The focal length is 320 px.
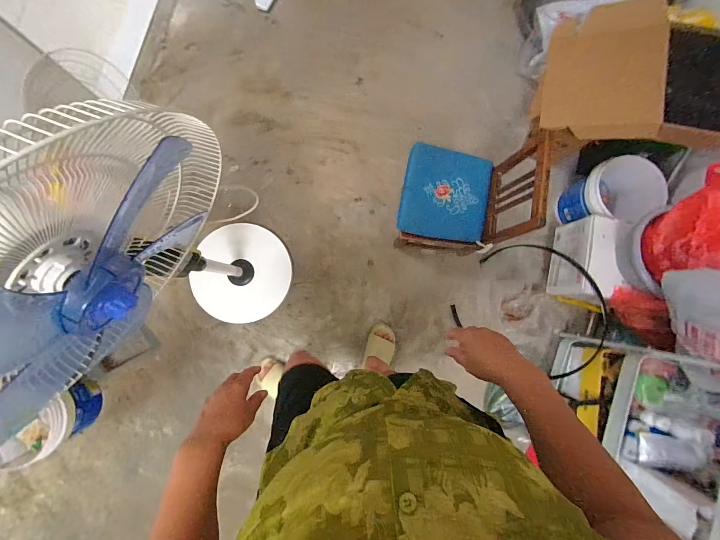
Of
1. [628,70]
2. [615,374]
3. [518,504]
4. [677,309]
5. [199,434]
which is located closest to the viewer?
[518,504]

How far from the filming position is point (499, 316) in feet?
4.207

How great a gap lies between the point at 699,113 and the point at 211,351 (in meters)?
1.996

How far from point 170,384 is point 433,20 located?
6.181 feet

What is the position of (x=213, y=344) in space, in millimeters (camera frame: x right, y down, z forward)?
(-569, 290, 1244)

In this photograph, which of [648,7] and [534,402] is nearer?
[534,402]

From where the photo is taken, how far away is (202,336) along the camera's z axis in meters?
1.241

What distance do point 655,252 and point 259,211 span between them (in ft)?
4.392

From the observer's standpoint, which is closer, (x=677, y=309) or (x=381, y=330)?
(x=677, y=309)

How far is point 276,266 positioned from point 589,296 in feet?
3.594

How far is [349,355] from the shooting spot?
1.252 meters

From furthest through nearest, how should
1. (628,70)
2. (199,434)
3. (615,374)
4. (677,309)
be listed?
1. (628,70)
2. (615,374)
3. (677,309)
4. (199,434)

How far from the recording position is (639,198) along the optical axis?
1.150m

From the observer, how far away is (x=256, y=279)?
124.3 cm

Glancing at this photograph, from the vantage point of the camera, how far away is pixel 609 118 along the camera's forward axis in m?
1.133

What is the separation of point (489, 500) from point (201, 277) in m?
1.218

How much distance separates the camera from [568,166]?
1293 millimetres

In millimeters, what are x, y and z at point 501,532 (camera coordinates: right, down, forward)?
(92, 171, 209)

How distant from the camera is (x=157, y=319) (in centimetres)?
121.7

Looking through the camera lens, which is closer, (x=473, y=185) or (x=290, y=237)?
(x=473, y=185)

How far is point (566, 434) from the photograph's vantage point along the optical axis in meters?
0.382

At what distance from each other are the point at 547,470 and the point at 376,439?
0.261 m

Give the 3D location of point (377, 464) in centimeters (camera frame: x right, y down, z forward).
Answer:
(1.4, 15.3, 25.1)
